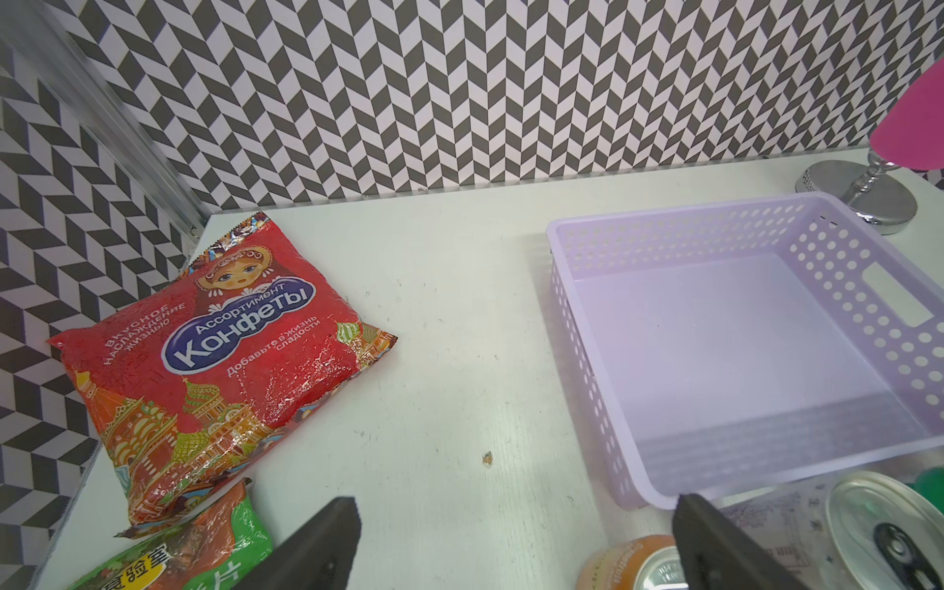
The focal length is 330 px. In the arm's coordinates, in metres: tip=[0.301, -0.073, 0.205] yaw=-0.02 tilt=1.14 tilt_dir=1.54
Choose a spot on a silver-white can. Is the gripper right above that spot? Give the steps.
Silver-white can: at (853, 531)
Where the gripper would land: (498, 561)
Offset right in the image ≈ 0.152 m
Offset up in the image ≈ 0.000 m
Image right, in the arm's axes = (cos(yaw), sin(yaw)) = (cos(-0.02), sin(-0.02)) = (1.000, -0.020)
Image up, in the arm's axes = (-sin(yaw), cos(yaw)) = (0.020, 1.000)
Move = offset right · image right + offset up · image up = 0.152 · (1.000, -0.020) + 0.000 · (0.020, 1.000) = (0.152, -0.003) m
Goal = tip + move = (0.301, -0.073) + (0.152, -0.003) = (0.453, -0.076) m
Length of the move = √(0.152² + (-0.003)²) = 0.152 m
Lined up (within 0.02 m)? 0.152 ≥ 0.02, so no
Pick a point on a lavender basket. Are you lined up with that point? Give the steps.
Lavender basket: at (755, 326)
Where the gripper would land: (498, 561)
Offset right in the image ≈ 0.289 m
Offset up in the image ≈ 0.206 m
Image right, in the arm's axes = (cos(yaw), sin(yaw)) = (cos(-0.02), sin(-0.02)) = (1.000, -0.020)
Image up, in the arm's axes = (-sin(yaw), cos(yaw)) = (0.020, 1.000)
Move = offset right · image right + offset up · image up = 0.289 · (1.000, -0.020) + 0.206 · (0.020, 1.000) = (0.293, 0.200) m
Goal = tip + move = (0.301, -0.073) + (0.293, 0.200) = (0.594, 0.127) m
Length of the move = √(0.293² + 0.200²) = 0.355 m
Lined up (within 0.02 m)? 0.355 ≥ 0.02, so no
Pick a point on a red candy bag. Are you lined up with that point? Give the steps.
Red candy bag: at (201, 373)
Where the gripper would land: (498, 561)
Offset right in the image ≈ -0.264 m
Offset up in the image ≈ 0.125 m
Image right, in the arm's axes = (cos(yaw), sin(yaw)) = (cos(-0.02), sin(-0.02)) = (1.000, -0.020)
Image up, in the arm's axes = (-sin(yaw), cos(yaw)) = (0.020, 1.000)
Move = offset right · image right + offset up · image up = -0.264 · (1.000, -0.020) + 0.125 · (0.020, 1.000) = (-0.262, 0.130) m
Goal = tip + move = (0.301, -0.073) + (-0.262, 0.130) = (0.039, 0.057) m
Length of the move = √((-0.262)² + 0.130²) = 0.292 m
Lined up (within 0.02 m)? 0.292 ≥ 0.02, so no
